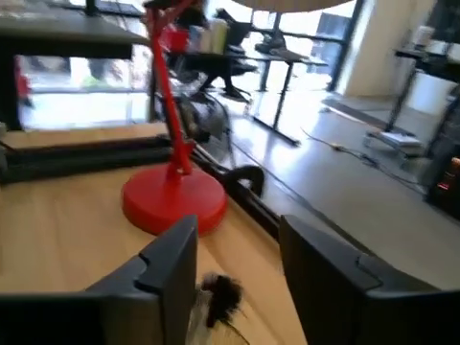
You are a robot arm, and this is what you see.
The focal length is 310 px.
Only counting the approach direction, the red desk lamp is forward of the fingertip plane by 0.299 metres.
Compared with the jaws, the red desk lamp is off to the left.
